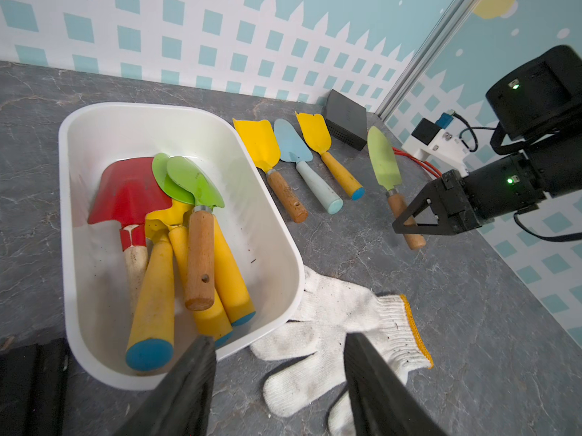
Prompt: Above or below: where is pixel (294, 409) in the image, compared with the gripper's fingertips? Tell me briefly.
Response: Pixel (294, 409) appears below the gripper's fingertips in the image.

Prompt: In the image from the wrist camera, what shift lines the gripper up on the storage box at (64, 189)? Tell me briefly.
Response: Just 6.0 inches left and 0.9 inches up.

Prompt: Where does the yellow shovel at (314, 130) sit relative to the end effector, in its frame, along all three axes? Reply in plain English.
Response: 2.9 inches right, 0.2 inches up and 16.6 inches forward, relative to the hand.

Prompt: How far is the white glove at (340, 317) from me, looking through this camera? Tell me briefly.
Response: Close to 10.6 inches.

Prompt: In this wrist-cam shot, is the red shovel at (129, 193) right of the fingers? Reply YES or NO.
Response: NO

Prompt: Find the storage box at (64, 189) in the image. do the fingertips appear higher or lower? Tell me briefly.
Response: The fingertips are lower in the image.

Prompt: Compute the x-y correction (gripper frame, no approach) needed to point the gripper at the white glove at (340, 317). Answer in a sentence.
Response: To line the gripper up with the white glove at (340, 317) in its own frame, it should move 2.8 inches right and 5.1 inches down.

